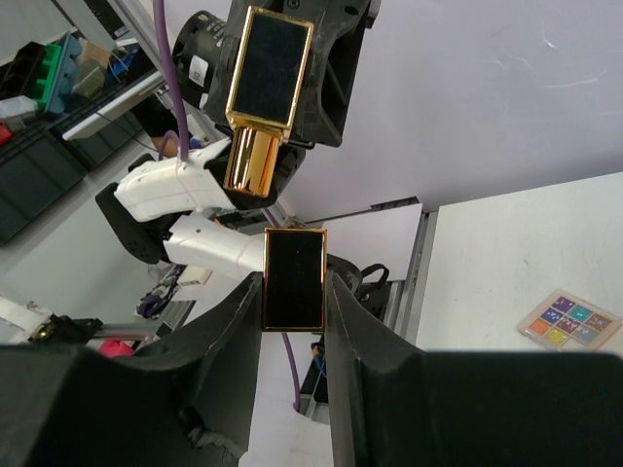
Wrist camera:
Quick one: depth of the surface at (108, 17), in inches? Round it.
29 in
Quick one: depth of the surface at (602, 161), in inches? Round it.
22 in
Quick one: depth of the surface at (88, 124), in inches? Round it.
31 in
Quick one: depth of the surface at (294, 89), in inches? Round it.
5 in
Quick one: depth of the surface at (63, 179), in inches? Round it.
80 in
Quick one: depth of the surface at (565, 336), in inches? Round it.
16 in
